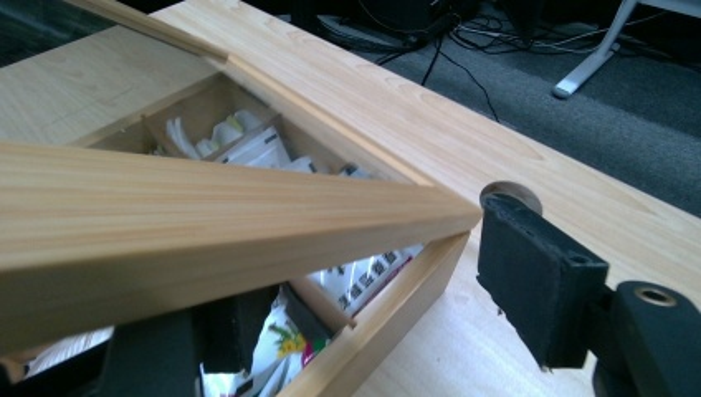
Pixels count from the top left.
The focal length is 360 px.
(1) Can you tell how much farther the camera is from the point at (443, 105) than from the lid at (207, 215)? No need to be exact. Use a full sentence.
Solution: How much farther the point at (443, 105) is than the lid at (207, 215) from the camera: 31cm.
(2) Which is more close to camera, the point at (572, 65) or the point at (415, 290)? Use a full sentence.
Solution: When the point at (572, 65) and the point at (415, 290) are compared by distance to the camera, the closer is the point at (415, 290).
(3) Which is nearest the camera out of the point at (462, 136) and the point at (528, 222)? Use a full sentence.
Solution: Between the point at (462, 136) and the point at (528, 222), the one closer to the camera is the point at (528, 222).
